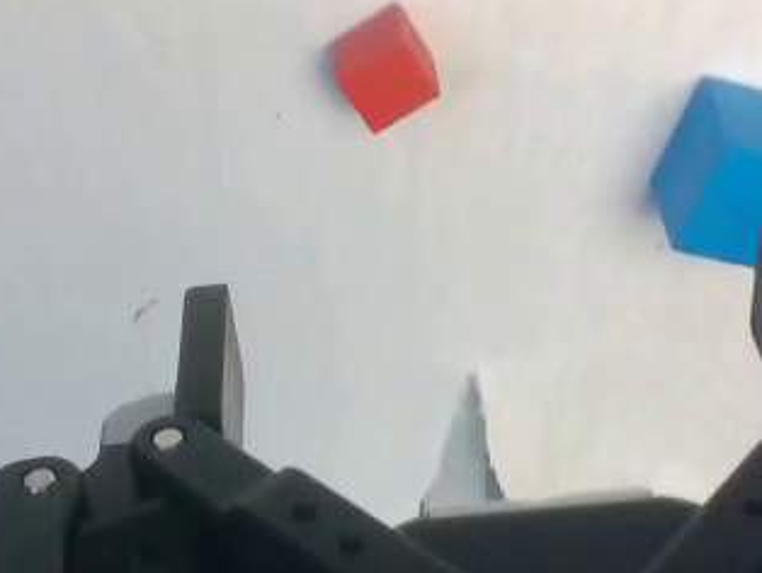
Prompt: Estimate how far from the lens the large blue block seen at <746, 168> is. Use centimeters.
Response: 54.5cm

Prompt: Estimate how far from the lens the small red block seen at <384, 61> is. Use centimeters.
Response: 54.1cm

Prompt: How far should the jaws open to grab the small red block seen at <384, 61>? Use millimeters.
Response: 36mm

